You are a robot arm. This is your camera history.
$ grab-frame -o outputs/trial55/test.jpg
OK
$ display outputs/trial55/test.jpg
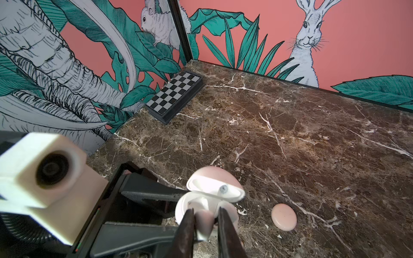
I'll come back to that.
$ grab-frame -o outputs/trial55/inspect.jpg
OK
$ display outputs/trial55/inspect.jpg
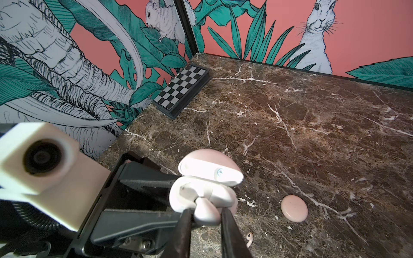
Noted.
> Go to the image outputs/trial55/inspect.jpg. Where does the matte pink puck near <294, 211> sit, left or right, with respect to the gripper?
Right.
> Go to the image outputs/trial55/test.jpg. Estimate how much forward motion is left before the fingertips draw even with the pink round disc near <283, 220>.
13.3 centimetres.
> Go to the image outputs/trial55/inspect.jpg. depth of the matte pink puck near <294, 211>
30.3 centimetres.
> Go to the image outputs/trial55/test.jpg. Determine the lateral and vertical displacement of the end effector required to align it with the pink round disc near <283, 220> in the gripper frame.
Right: 17.1 centimetres and down: 20.5 centimetres.
